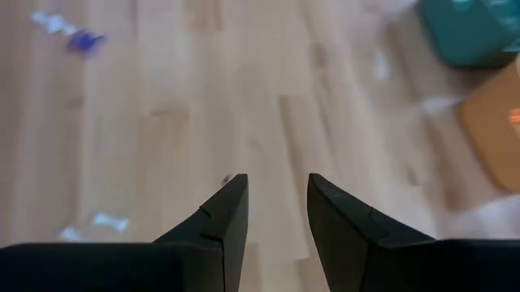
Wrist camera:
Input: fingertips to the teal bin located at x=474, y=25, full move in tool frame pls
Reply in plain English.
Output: The fingertips will meet the teal bin located at x=474, y=25 after a gripper-frame move of 21.9 centimeters right, 7.8 centimeters up and 21.0 centimeters forward.
